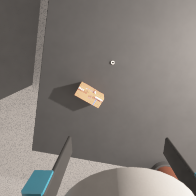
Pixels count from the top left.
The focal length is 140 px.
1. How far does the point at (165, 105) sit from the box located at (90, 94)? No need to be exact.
About 26cm
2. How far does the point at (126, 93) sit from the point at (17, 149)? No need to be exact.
About 148cm
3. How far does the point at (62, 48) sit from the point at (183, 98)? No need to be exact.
About 42cm
